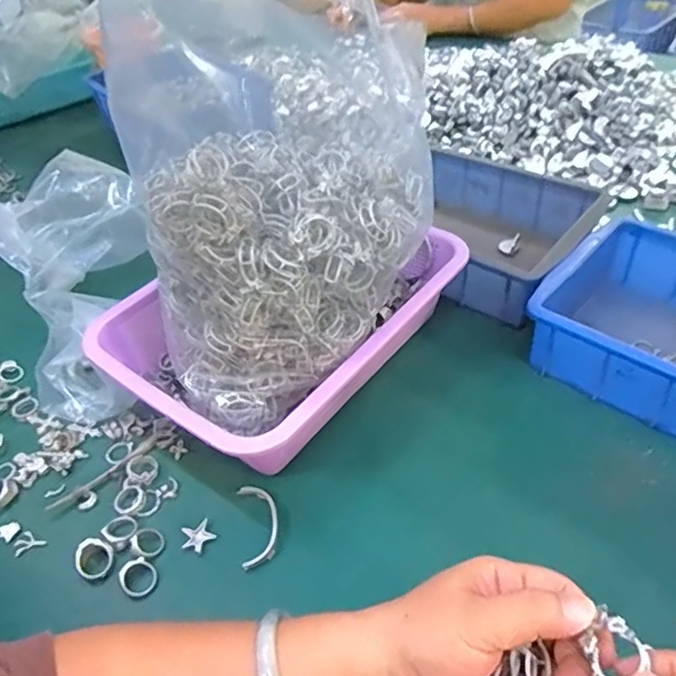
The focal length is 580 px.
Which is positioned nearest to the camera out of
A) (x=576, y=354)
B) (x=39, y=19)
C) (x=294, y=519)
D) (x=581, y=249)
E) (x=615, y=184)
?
(x=294, y=519)

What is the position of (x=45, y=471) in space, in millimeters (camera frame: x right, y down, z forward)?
(-240, 109, 474)

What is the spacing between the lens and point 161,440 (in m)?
0.484

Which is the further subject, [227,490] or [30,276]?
[30,276]

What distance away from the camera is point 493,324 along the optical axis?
0.562 m

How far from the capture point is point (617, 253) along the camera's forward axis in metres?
0.559

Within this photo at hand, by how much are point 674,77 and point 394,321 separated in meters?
0.716

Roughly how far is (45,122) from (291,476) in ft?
2.972

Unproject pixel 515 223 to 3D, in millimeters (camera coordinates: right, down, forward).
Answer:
(197, -127, 640)

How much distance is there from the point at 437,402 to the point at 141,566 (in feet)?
0.851

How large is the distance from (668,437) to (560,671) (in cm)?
24.7

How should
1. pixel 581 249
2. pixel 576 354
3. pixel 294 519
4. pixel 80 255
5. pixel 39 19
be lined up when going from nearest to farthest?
pixel 294 519, pixel 576 354, pixel 581 249, pixel 80 255, pixel 39 19

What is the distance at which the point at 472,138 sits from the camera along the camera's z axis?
0.773m

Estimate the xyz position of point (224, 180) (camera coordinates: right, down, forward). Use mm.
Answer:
(-68, -94, 346)

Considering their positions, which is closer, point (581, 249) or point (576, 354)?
point (576, 354)

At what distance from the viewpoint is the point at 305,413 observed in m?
0.398

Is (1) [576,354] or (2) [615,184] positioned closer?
(1) [576,354]

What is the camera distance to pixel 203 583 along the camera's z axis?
39.7 centimetres

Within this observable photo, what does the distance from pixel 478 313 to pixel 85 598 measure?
0.411 meters

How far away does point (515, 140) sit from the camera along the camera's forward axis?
75.3 cm

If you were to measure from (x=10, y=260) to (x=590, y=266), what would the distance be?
568mm

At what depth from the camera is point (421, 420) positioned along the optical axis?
0.480 m

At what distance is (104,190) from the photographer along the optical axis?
26.96 inches
